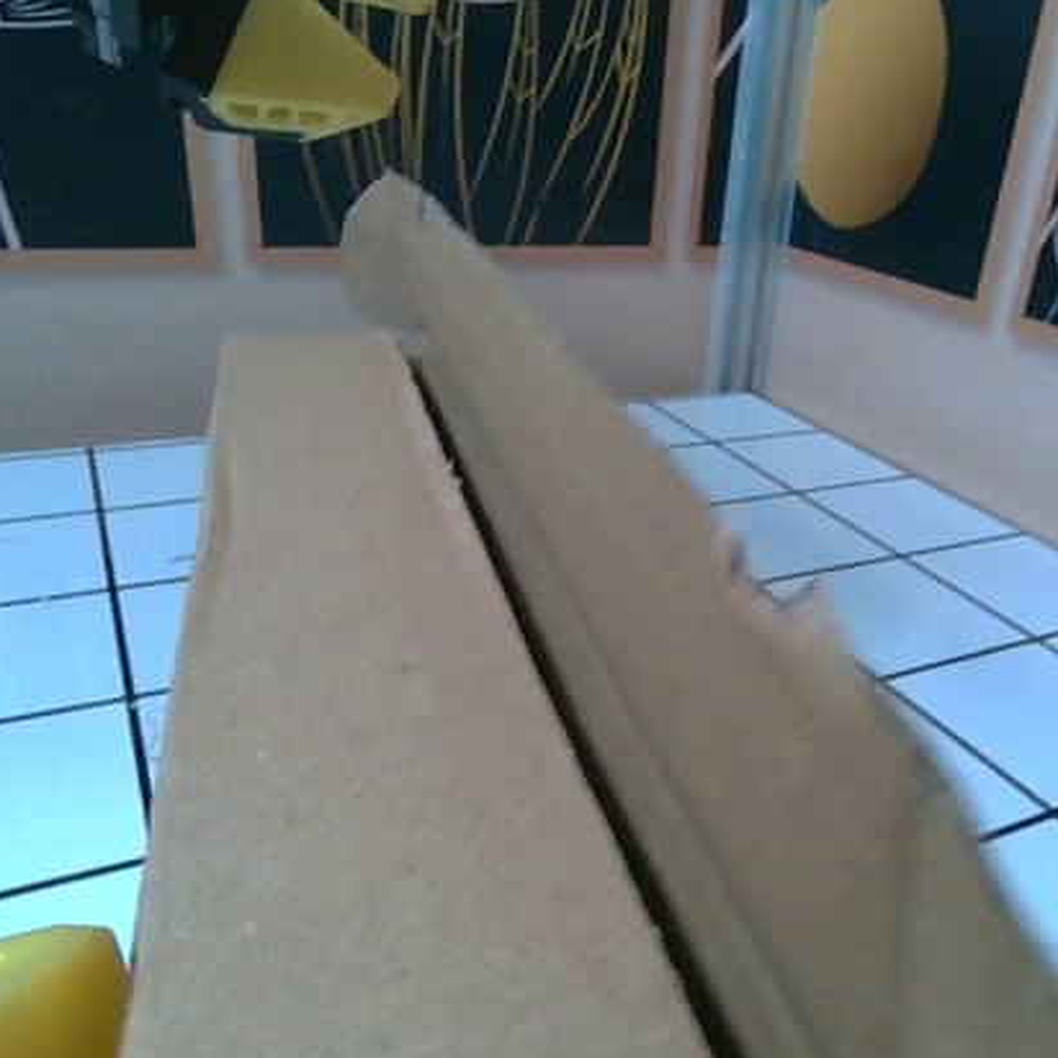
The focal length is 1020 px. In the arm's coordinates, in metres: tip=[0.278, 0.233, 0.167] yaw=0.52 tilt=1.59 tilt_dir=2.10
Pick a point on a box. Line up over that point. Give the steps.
Box: pixel (565, 889)
Going straight down, the gripper lands at: (629, 978)
Error right in the image ≈ -0.007 m
Error up in the image ≈ 0.008 m
Image right, in the arm's axes = (cos(yaw), sin(yaw)) = (cos(0.52), sin(0.52)) = (0.868, 0.497)
Image up, in the arm's axes = (-sin(yaw), cos(yaw)) = (-0.497, 0.868)
Move = error right × image right + error up × image up = -0.007 × (0.868, 0.497) + 0.008 × (-0.497, 0.868) = (-0.010, 0.003) m
Target = tip + move = (0.278, 0.233) + (-0.010, 0.003) = (0.268, 0.236) m
Length of the move = √((-0.010)² + 0.003²) = 0.010 m
Lined up before the move (within 0.02 m)? 0.010 < 0.02, so yes
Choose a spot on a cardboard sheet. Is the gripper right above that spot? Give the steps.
Cardboard sheet: pixel (410, 992)
Going straight down, the gripper lands at: (629, 978)
Error right in the image ≈ -0.020 m
Error up in the image ≈ -0.006 m
Image right, in the arm's axes = (cos(yaw), sin(yaw)) = (cos(0.52), sin(0.52)) = (0.868, 0.497)
Image up, in the arm's axes = (-sin(yaw), cos(yaw)) = (-0.497, 0.868)
Move = error right × image right + error up × image up = -0.020 × (0.868, 0.497) + (-0.006) × (-0.497, 0.868) = (-0.014, -0.015) m
Target = tip + move = (0.278, 0.233) + (-0.014, -0.015) = (0.264, 0.218) m
Length of the move = √((-0.014)² + (-0.015)²) = 0.021 m
Lined up (within 0.02 m)? 0.021 ≥ 0.02, so no
